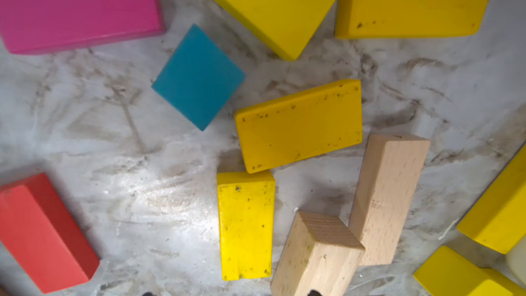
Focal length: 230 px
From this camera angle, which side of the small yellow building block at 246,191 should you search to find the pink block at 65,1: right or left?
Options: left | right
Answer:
left
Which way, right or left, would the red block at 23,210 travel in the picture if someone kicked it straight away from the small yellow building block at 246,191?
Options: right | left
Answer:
left
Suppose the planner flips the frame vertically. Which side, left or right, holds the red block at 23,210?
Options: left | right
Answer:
left
